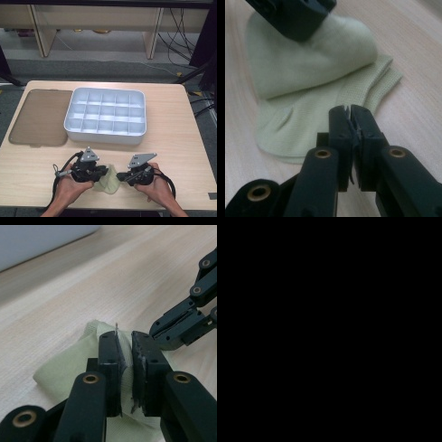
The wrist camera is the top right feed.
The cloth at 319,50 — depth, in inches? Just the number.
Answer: 4.7
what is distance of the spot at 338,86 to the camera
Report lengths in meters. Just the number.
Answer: 0.138
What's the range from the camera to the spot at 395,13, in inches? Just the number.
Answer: 6.7
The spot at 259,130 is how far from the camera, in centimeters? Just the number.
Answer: 13.4
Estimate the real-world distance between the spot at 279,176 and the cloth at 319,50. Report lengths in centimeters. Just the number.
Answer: 8.0
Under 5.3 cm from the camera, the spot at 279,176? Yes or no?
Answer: no
